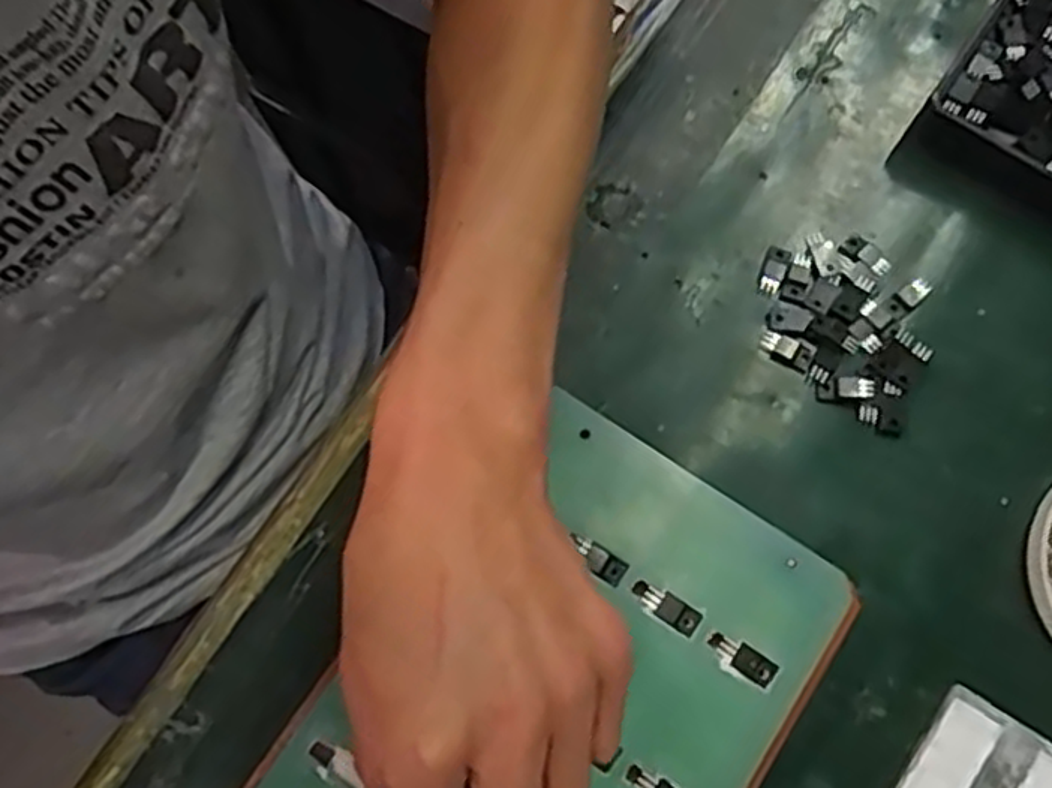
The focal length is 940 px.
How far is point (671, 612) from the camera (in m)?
0.34
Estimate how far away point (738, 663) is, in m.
0.34
